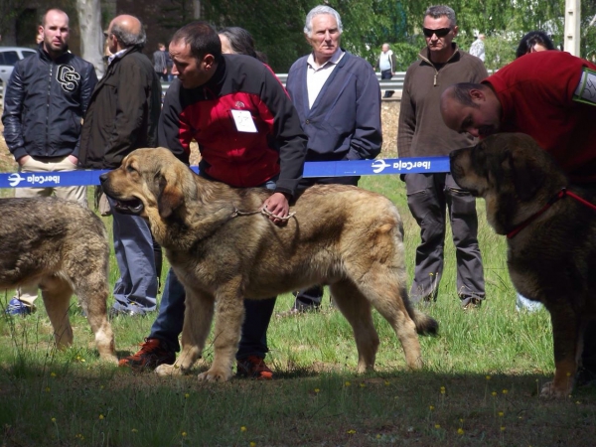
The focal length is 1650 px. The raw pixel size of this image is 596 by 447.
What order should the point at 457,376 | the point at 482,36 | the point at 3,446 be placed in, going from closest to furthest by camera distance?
the point at 3,446 < the point at 457,376 < the point at 482,36

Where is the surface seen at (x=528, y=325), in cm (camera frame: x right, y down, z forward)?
(188, 83, 1338)

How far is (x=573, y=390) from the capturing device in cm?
1001

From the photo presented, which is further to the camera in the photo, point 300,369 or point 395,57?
point 395,57

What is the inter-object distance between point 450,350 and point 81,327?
3.80 metres

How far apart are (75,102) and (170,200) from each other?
611cm

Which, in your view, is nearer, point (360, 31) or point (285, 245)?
point (285, 245)

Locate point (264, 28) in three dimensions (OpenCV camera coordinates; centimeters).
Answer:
(-137, -802, 6771)

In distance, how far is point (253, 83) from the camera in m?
11.1

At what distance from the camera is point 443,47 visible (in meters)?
15.3

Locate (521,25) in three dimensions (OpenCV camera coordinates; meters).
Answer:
(9.20, -8.14, 67.65)

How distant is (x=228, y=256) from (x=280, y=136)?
0.93 m

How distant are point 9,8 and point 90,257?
2182 inches

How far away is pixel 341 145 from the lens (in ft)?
48.6

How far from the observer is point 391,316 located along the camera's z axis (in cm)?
1151

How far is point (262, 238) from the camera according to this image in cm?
1108

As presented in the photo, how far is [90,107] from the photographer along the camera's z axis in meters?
15.5

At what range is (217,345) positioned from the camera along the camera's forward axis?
11.0 metres

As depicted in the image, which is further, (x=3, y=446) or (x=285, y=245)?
(x=285, y=245)

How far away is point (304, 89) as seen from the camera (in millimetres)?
15086

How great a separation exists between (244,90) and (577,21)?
709 inches

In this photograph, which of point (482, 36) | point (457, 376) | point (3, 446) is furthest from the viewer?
point (482, 36)

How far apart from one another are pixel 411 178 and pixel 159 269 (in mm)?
3305
